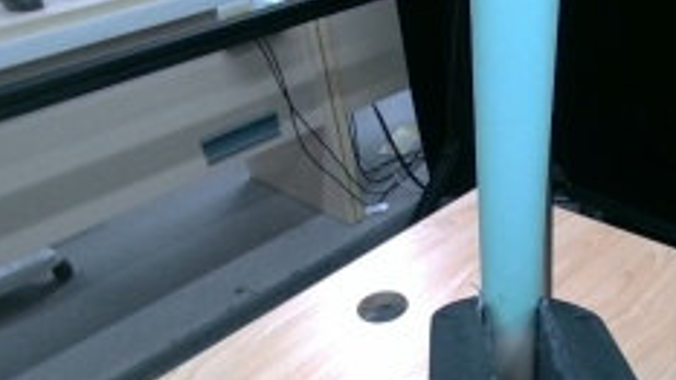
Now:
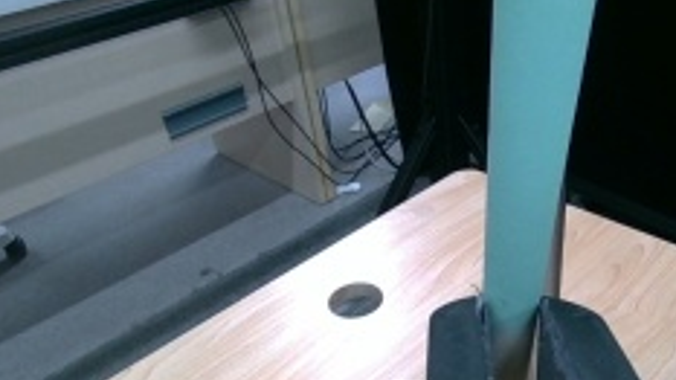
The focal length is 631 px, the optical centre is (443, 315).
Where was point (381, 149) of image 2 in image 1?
[408, 170]
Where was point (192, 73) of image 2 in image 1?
[229, 102]
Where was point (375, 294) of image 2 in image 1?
[401, 302]
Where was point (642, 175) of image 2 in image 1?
[660, 190]
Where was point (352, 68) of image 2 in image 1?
[379, 93]
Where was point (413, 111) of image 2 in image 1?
[438, 134]
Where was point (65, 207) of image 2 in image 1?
[108, 231]
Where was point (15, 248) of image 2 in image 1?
[62, 269]
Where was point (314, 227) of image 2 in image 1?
[344, 247]
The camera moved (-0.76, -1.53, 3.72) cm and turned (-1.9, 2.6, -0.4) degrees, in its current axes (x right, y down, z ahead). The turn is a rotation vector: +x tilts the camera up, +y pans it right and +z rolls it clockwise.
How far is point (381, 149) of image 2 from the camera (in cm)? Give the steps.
Match in image 1: (408, 170)
Lens distortion: small
With the camera's turn undone = (408, 170) rotated by (1.9, -2.6, 0.4) degrees = (380, 147)
Shift in y = 147 - 149 = -2 px, too small to triangulate
Depth ~ 202.2 cm
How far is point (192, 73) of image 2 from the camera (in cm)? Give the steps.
Match in image 1: (229, 102)
Lens distortion: small
With the camera's turn undone = (229, 102) rotated by (1.9, -2.6, 0.4) degrees = (195, 73)
Shift in x = 195 - 192 = 3 px, too small to triangulate
Depth ~ 140.8 cm
